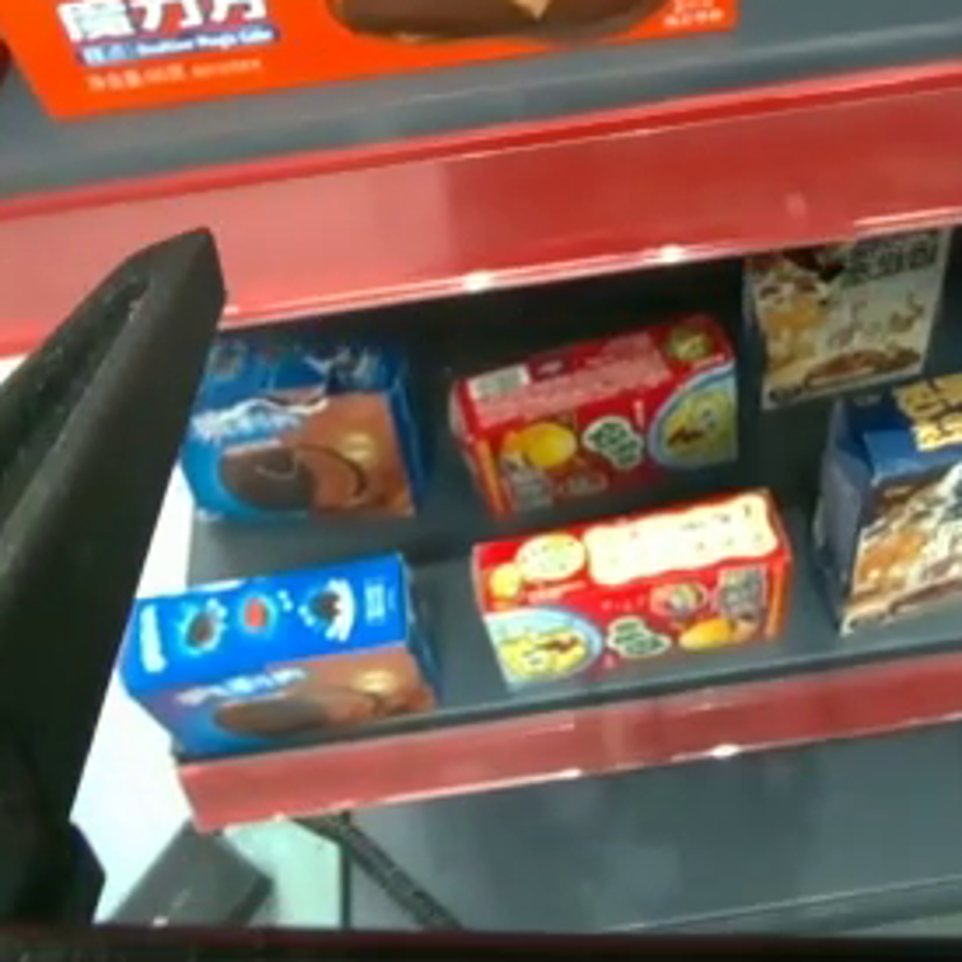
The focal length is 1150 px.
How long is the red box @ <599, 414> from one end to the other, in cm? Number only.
13.6

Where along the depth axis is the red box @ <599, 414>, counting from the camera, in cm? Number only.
56.2

